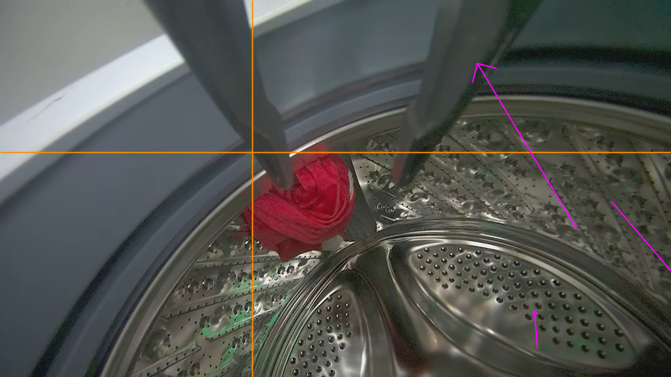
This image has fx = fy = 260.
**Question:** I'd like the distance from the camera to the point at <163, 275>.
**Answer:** 0.175 m.

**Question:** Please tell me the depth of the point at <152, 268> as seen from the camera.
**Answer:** 0.166 m.

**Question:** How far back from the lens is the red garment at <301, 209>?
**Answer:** 0.254 m.

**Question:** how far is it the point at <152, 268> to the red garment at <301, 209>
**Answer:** 0.128 m.

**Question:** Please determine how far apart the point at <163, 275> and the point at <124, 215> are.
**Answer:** 0.052 m.

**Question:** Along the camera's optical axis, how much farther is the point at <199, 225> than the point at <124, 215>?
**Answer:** 0.047 m.

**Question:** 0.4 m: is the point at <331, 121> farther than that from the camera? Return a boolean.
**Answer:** False

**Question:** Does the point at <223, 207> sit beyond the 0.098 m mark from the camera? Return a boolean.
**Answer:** True

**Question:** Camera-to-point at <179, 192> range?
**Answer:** 0.175 m.

